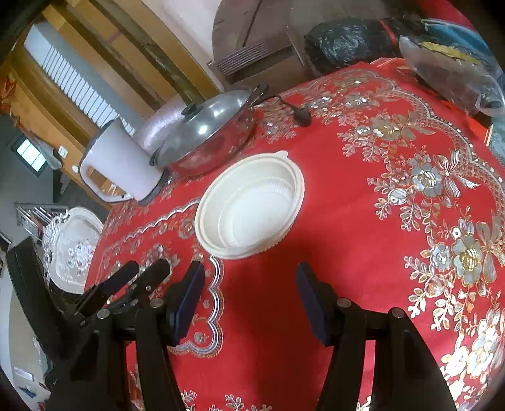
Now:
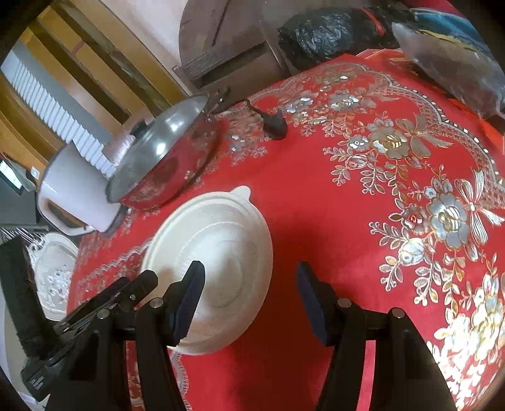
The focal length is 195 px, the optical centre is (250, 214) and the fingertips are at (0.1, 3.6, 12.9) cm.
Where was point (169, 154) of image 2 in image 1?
[218, 132]
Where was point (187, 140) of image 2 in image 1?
[233, 123]
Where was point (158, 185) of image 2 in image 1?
[206, 155]
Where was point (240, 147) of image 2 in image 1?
[275, 131]
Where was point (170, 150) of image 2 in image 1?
[219, 129]
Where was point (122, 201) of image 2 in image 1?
[170, 167]
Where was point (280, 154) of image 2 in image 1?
[306, 137]
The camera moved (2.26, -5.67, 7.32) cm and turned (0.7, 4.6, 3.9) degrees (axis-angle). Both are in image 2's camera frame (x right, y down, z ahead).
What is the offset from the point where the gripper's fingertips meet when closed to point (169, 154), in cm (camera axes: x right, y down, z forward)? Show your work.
Match in image 1: (218, 132)
Lens distortion: too large to triangulate
Depth ≈ 22.4 cm
Right of the camera ≈ -10.3 cm
Down from the camera ≈ -7.6 cm
From the fingertips = (right, down, depth) − fingertips = (-10.3, -7.6, 22.4) − (0.1, 3.6, 12.9) = (-10.4, -11.2, 9.5) cm
Is that point where the fingertips would close? no
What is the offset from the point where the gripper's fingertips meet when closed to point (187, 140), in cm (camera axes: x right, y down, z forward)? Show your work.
Match in image 1: (233, 123)
Lens distortion: too large to triangulate
Depth ≈ 23.6 cm
Right of the camera ≈ -8.3 cm
Down from the camera ≈ -9.8 cm
From the fingertips = (right, down, depth) − fingertips = (-8.3, -9.8, 23.6) − (0.1, 3.6, 12.9) = (-8.4, -13.4, 10.7) cm
Is that point where the fingertips would close? no
